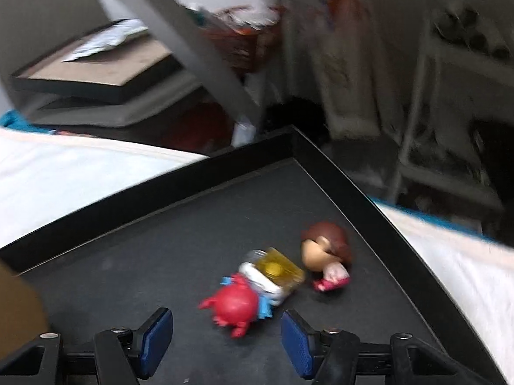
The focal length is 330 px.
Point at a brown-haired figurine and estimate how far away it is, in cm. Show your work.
Pixel: (324, 241)
Edge pixels: (318, 222), (334, 289)
Span in the image = sqrt((334 - 318)^2 + (289 - 222)^2) = 69 px
Actual span ≈ 4.3 cm
Depth = focal length * actual span / span in the image = 330 * 4.3 / 69 = 20.6 cm
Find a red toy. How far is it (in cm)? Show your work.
Pixel: (234, 302)
Edge pixels: (217, 324), (252, 289)
Span in the image = sqrt((252 - 217)^2 + (324 - 289)^2) = 49 px
Actual span ≈ 2.9 cm
Depth = focal length * actual span / span in the image = 330 * 2.9 / 49 = 19.5 cm
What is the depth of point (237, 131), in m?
0.632
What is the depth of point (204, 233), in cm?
24.7
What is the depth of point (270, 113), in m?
0.660
